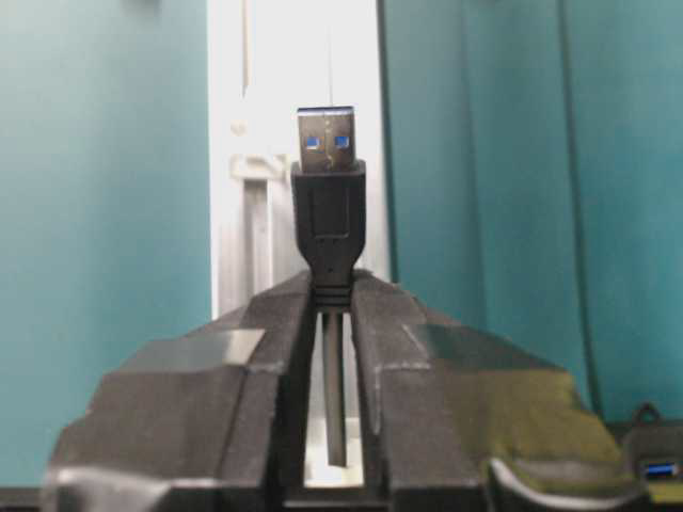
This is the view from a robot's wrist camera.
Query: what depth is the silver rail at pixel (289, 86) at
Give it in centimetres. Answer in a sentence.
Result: From the lens, the silver rail at pixel (289, 86) is about 24.4cm away.
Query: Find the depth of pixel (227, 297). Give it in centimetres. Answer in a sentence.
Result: The estimated depth of pixel (227, 297) from the camera is 23.1cm.
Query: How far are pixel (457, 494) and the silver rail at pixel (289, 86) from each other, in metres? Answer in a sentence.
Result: A straight line from pixel (457, 494) to the silver rail at pixel (289, 86) would be 0.202m long.
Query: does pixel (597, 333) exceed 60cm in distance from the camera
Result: No
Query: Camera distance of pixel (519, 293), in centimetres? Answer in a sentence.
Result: The camera sees pixel (519, 293) at a depth of 27.1cm.
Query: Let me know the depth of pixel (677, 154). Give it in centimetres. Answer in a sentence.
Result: The camera sees pixel (677, 154) at a depth of 29.3cm.
